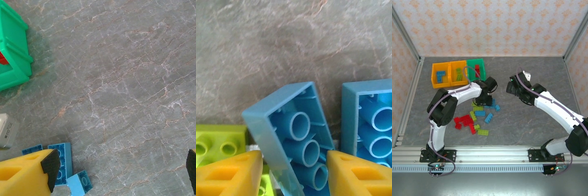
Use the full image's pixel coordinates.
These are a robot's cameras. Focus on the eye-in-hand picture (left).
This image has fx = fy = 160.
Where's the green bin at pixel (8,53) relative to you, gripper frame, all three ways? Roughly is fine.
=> left: 195 millimeters, then up: 21 millimeters, then forward: 207 millimeters
